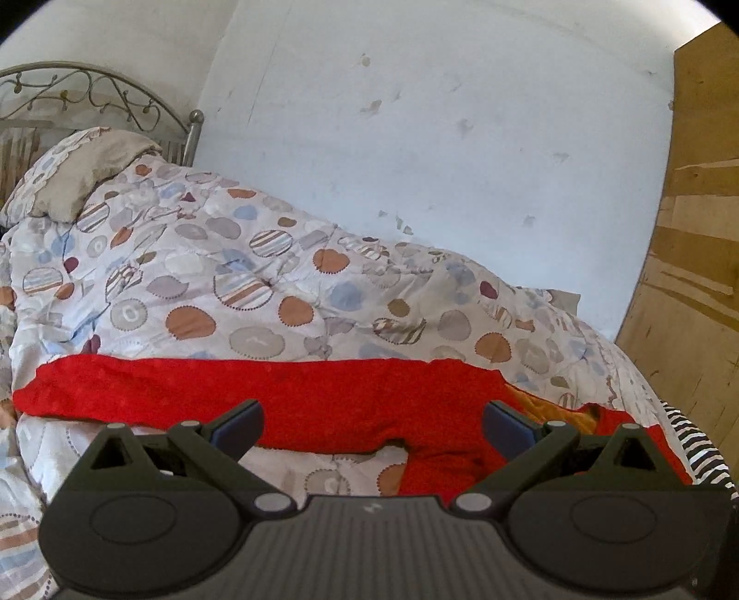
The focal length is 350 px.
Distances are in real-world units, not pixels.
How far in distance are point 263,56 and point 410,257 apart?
4.829ft

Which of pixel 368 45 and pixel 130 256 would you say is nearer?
pixel 130 256

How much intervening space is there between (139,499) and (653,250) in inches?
66.90

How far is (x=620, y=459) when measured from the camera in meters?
0.070

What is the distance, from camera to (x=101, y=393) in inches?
9.10

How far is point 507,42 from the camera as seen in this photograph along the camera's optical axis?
1054mm

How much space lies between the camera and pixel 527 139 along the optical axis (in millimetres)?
1186

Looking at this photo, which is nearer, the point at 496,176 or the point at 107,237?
the point at 107,237

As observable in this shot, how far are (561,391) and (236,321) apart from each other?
0.477 meters

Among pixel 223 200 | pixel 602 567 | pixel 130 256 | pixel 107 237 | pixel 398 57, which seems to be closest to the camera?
pixel 602 567

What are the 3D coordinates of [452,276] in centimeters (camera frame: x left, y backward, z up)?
(-14.2, -61.2, 8.0)

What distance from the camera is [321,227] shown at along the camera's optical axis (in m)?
0.628

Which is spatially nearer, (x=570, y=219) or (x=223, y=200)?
(x=223, y=200)

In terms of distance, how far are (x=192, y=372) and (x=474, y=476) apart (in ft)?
0.923

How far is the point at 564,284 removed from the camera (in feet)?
4.327

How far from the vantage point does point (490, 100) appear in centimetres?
116.8

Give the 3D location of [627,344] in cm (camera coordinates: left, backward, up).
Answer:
(-110.9, -120.1, -10.7)

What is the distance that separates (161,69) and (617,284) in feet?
7.547

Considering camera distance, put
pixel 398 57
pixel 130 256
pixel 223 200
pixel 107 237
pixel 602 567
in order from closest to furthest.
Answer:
pixel 602 567 < pixel 130 256 < pixel 107 237 < pixel 223 200 < pixel 398 57

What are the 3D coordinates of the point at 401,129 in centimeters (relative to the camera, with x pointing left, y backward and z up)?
(-11.4, -128.3, 80.5)

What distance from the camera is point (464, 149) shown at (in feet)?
4.128

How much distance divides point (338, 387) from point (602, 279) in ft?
4.653

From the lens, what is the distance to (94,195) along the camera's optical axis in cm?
51.1
